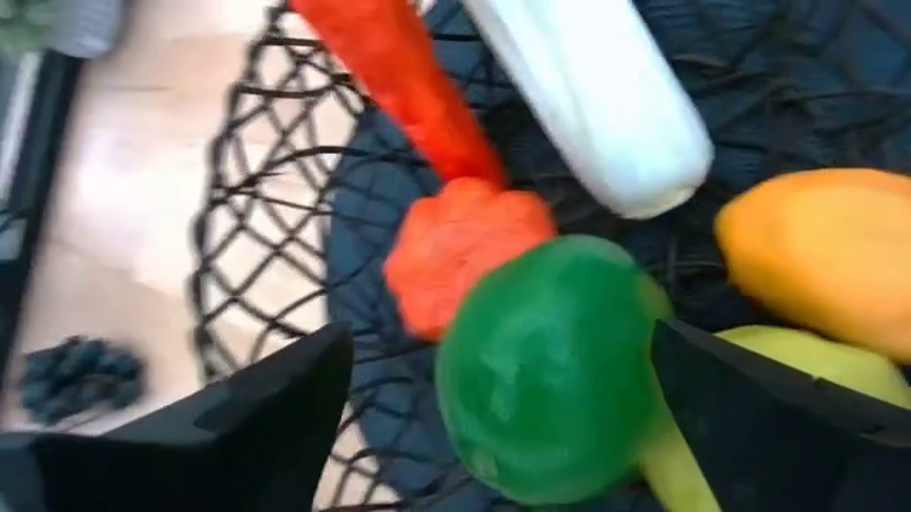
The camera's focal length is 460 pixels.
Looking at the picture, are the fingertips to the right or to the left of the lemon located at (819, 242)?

Left

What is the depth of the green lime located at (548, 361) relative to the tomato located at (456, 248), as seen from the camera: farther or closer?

Closer

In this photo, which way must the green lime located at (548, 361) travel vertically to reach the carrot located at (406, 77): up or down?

Up

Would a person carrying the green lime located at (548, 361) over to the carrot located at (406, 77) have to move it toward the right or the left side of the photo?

Left

